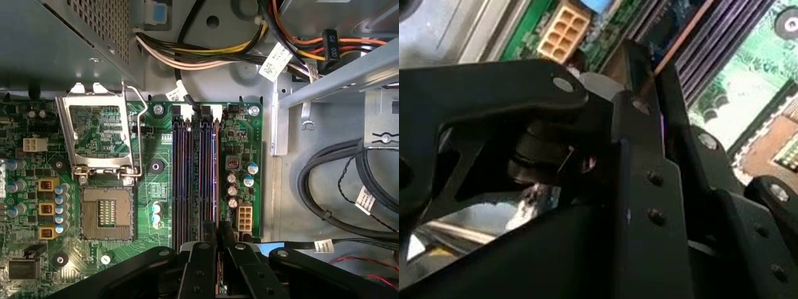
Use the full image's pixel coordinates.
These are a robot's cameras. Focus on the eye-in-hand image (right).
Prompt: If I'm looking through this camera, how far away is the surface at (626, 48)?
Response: 15.5 cm.

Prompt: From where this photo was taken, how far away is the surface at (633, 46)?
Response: 15.7 cm.

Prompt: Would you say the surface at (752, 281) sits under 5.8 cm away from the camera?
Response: No.

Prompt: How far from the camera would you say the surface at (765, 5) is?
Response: 16.4 cm.

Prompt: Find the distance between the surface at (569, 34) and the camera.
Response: 16.6 cm.

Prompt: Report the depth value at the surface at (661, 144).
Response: 11.2 cm.

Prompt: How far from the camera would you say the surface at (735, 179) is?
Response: 11.6 cm.

